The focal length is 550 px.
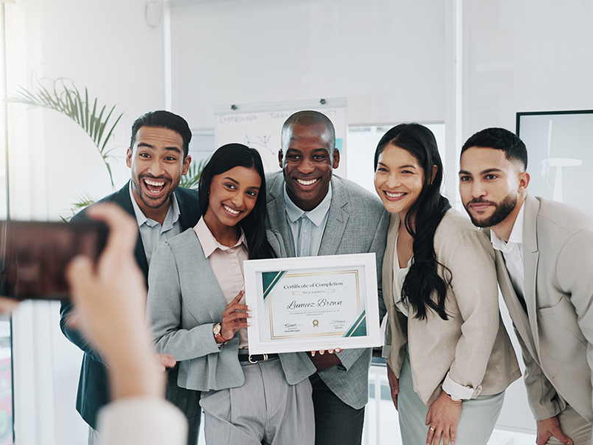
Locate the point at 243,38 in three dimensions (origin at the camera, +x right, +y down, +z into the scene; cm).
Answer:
(-42, -147, 438)

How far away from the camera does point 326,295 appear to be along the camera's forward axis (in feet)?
6.77

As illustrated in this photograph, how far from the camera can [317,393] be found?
226cm

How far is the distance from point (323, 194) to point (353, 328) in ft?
1.89

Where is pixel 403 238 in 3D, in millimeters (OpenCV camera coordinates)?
(409, 63, 2160)

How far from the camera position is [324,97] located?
4169 mm

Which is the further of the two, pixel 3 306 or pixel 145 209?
pixel 145 209

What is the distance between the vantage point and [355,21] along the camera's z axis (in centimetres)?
403

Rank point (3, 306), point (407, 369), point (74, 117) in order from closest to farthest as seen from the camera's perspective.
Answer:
point (3, 306)
point (407, 369)
point (74, 117)

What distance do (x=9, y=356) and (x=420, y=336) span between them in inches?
101

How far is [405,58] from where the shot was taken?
393 centimetres

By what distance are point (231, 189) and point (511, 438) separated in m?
2.48

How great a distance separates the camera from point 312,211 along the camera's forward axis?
7.56 feet

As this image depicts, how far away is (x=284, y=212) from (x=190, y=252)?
1.67 ft

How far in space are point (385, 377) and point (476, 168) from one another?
2450 mm

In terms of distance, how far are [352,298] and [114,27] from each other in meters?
3.03

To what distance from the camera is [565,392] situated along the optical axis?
209 centimetres

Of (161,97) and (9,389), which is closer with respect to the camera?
(9,389)

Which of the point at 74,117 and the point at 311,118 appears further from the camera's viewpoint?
the point at 74,117

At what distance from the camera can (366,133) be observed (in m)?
4.10

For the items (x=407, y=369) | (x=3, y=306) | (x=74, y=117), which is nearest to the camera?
(x=3, y=306)

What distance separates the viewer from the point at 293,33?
422 centimetres

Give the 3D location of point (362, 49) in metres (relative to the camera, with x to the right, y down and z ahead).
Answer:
(0.47, -1.25, 4.03)
